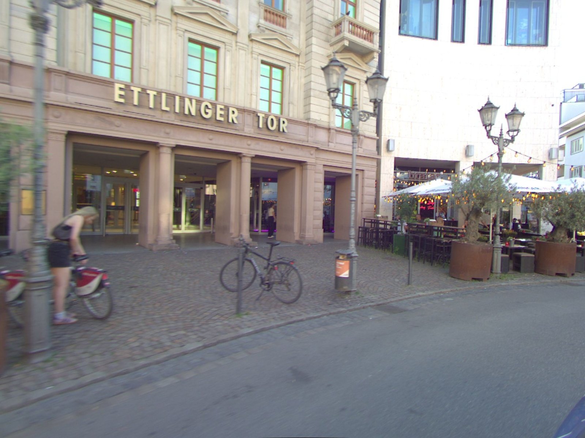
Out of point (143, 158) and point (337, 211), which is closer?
point (143, 158)

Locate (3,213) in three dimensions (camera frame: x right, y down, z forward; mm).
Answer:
(-2619, -52, 3394)

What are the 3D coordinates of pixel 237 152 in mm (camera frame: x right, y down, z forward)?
(-2022, -2375, 13534)

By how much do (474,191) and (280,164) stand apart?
7858 millimetres

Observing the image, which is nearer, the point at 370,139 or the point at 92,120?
the point at 92,120

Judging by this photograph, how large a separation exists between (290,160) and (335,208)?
174 inches

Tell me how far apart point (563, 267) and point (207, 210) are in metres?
16.3

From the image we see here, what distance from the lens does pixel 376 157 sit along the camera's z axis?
678 inches

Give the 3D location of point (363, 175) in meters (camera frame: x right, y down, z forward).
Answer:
(3.36, -2.01, 16.97)

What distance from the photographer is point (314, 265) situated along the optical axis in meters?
9.99

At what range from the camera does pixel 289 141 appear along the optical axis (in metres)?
14.2

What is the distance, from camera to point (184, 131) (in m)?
12.0

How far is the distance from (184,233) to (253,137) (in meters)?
7.91

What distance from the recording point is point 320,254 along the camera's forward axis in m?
12.0

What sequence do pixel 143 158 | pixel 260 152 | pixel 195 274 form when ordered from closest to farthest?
pixel 195 274 → pixel 143 158 → pixel 260 152

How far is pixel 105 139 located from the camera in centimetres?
1116

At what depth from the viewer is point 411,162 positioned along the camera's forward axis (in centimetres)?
2077

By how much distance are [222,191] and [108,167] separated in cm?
675

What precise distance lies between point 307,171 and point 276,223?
285cm

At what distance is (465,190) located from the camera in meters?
8.64

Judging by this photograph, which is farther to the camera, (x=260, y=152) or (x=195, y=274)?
(x=260, y=152)

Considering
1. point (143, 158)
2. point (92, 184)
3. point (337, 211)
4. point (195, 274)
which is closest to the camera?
point (195, 274)

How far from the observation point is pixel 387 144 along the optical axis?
18.0m
